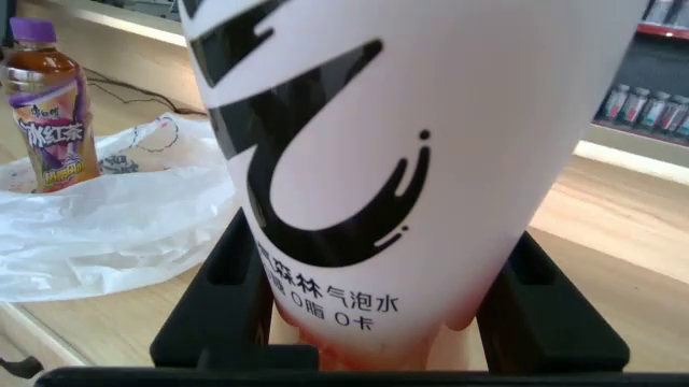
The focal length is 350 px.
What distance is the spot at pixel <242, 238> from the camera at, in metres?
0.095 metres
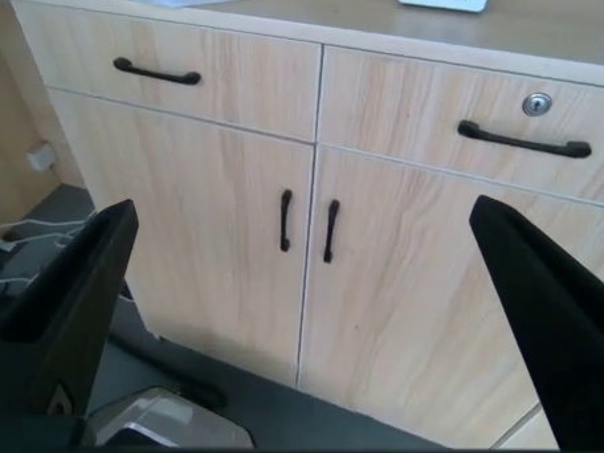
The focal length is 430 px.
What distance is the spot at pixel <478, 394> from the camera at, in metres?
0.860 metres
